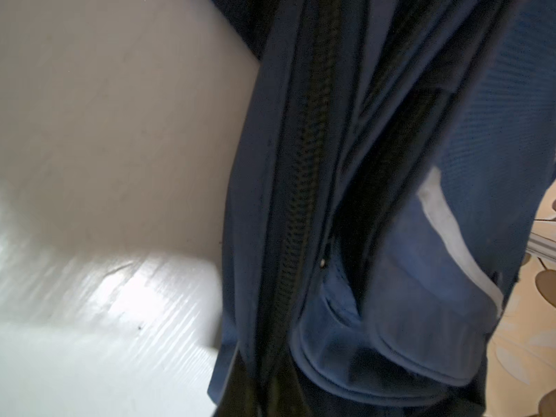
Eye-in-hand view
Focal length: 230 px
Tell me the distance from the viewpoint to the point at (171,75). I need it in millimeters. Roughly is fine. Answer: 64 mm
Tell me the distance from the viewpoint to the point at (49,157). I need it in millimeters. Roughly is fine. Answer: 55 mm
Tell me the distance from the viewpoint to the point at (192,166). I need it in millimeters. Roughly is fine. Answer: 79 mm
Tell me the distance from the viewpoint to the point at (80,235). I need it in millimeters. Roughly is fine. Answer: 67 mm
